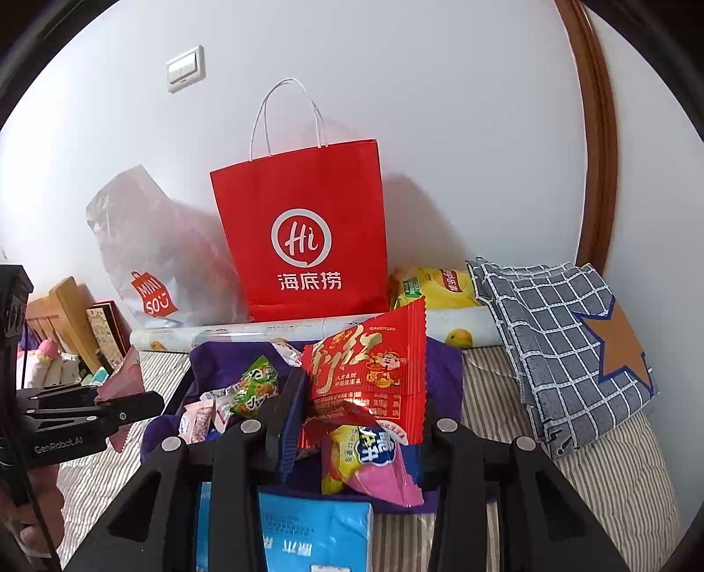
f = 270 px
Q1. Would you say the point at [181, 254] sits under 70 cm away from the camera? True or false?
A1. true

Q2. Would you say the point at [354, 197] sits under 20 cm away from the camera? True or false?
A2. false

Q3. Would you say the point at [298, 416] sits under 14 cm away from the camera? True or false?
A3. true

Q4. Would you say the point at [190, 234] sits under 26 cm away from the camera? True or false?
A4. false

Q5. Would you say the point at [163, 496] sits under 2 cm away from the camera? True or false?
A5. false

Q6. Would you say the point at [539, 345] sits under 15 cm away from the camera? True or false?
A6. false

